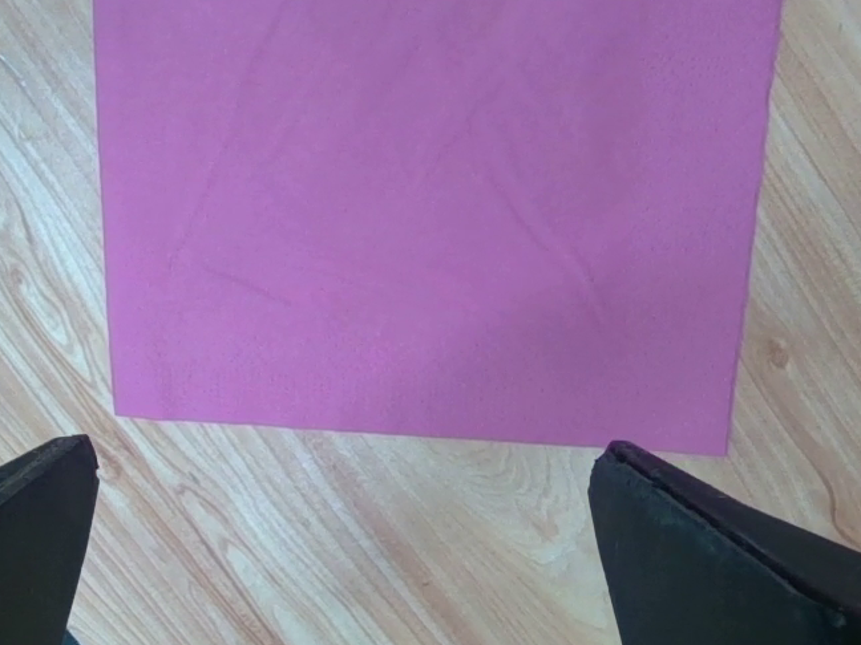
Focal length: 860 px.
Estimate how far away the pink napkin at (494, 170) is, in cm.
26.3
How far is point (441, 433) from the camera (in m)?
0.282
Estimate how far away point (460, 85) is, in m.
0.255
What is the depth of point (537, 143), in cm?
25.6
